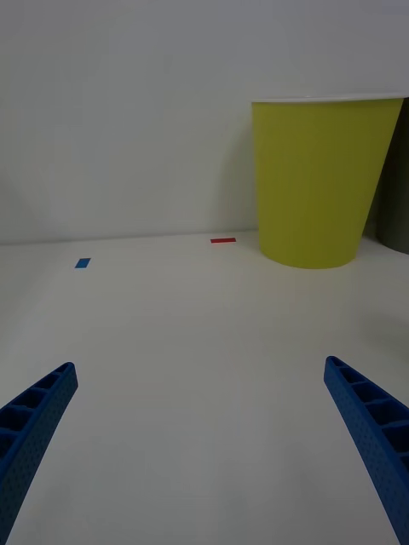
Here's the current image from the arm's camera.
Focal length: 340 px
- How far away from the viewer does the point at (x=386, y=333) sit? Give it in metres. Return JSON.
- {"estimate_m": 0.364}
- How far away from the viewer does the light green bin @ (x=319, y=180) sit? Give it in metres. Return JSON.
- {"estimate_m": 0.431}
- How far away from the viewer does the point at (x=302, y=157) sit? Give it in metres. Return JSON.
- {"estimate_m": 0.422}
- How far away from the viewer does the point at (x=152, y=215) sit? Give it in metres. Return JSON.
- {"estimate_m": 0.624}
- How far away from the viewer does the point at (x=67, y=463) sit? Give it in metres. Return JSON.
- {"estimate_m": 0.238}
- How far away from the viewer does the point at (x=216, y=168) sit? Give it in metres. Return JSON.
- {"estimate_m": 0.587}
